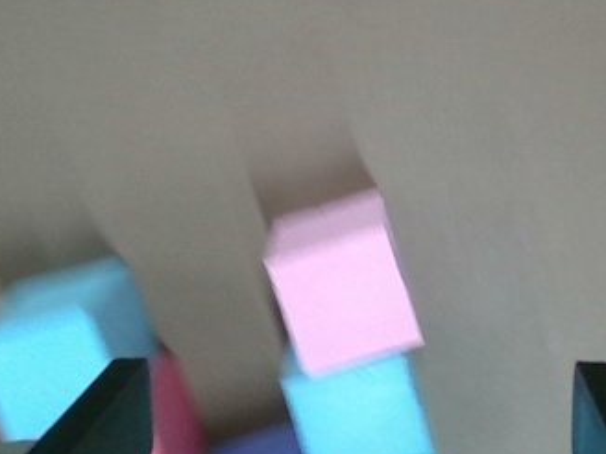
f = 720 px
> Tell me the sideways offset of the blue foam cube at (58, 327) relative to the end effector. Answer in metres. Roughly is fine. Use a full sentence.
The sideways correction needed to align the end effector with the blue foam cube at (58, 327) is 0.15m left.
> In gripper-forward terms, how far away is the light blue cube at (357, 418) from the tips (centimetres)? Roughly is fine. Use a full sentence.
Along the tool axis, the light blue cube at (357, 418) sits beyond the tool tip by 18cm.
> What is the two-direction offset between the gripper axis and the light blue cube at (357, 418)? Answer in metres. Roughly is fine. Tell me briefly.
You'd move 0.01m left and 0.10m down.
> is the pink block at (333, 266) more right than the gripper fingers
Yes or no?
No.
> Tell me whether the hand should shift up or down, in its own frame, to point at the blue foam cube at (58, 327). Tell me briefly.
It's down in the gripper's frame.
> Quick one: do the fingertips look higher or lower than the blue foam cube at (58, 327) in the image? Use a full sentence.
The fingertips are lower in the image.
